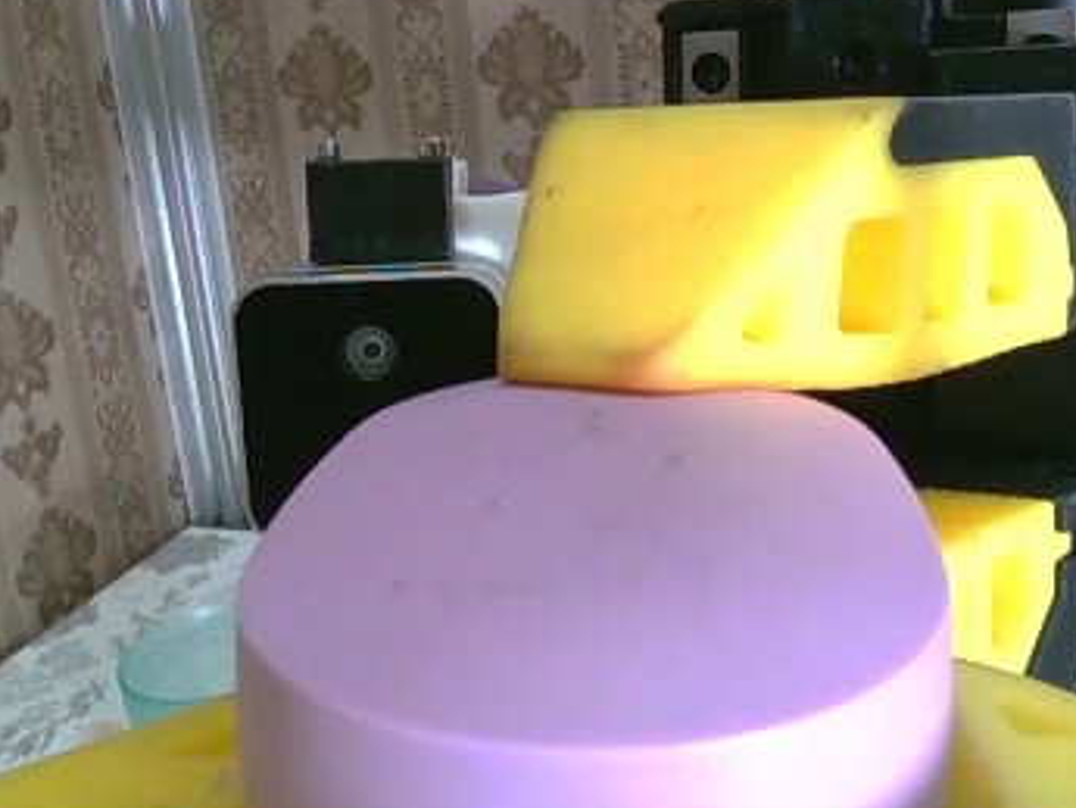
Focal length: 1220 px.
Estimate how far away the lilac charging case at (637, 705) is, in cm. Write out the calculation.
Physical size ≈ 3.6 cm
Edge pixels: (241, 705), (949, 705)
Apparent size = 949 − 241 = 708 px
Depth = focal length × physical size ÷ apparent size = 1220 × 3.6 ÷ 708 = 6.2 cm
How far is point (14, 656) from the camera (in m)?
0.679
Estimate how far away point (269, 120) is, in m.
0.800
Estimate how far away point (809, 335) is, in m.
0.098
